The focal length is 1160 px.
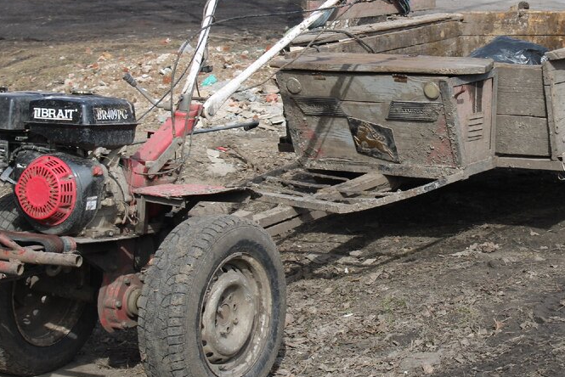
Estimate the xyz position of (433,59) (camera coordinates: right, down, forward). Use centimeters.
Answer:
(76, -65, 579)

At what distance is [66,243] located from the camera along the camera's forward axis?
4415 mm

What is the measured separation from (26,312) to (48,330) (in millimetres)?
141

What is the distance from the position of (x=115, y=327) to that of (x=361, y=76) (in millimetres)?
1841

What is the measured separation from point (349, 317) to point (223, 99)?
3.98ft

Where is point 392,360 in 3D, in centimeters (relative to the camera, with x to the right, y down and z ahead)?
(46, 72, 491)

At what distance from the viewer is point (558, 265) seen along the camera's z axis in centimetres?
580

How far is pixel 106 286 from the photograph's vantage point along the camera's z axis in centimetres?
469

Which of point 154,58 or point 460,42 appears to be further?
point 154,58

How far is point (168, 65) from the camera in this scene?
10.1 meters

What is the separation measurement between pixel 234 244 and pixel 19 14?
10.2 meters

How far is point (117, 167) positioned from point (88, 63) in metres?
6.18

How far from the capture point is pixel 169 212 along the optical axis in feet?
16.2

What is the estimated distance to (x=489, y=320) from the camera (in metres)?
5.18

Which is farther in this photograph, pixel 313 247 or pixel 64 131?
pixel 313 247

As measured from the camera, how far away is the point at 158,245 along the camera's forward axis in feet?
16.0

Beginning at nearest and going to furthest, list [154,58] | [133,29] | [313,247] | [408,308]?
[408,308] → [313,247] → [154,58] → [133,29]

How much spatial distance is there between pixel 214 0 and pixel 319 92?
3.32 feet

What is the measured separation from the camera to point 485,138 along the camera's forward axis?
19.0 feet

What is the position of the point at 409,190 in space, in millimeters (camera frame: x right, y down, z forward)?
(609, 11, 5549)

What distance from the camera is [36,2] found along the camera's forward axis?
14.9 m

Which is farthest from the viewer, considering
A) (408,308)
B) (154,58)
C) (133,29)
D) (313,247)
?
(133,29)

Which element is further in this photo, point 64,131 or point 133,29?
point 133,29
